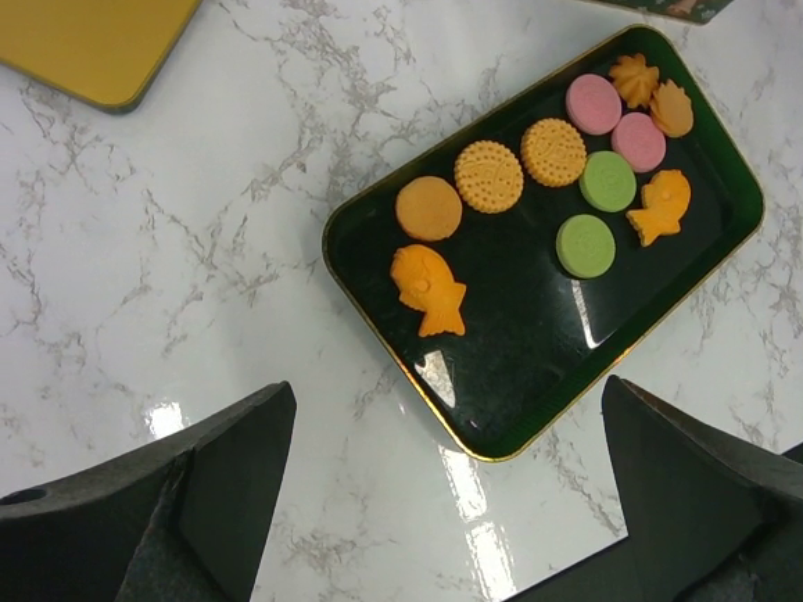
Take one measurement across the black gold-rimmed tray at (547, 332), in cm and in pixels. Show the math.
Actual size: about 18.1 cm
Opposite edges: (474, 122), (635, 342)
Size in the image = sqrt((635 - 474)^2 + (342 - 122)^2) = 273 px
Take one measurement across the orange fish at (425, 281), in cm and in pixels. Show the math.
Actual size: about 6.0 cm
Opposite edges: (407, 248), (455, 334)
Size in the image = sqrt((455 - 407)^2 + (334 - 248)^2) = 98 px
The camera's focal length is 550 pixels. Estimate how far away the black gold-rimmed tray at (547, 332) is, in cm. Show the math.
Distance = focal length * actual size / size in the image = 550 * 18.1 / 273 = 36.5 cm
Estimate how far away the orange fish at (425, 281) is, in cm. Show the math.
Distance = focal length * actual size / size in the image = 550 * 6.0 / 98 = 33.7 cm
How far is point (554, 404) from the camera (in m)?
0.352
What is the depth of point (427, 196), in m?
0.340
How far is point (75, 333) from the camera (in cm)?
28.2
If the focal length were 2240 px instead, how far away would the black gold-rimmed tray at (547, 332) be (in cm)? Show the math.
Distance = focal length * actual size / size in the image = 2240 * 18.1 / 273 = 148.5 cm
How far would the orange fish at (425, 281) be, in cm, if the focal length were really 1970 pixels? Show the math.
Distance = focal length * actual size / size in the image = 1970 * 6.0 / 98 = 120.6 cm
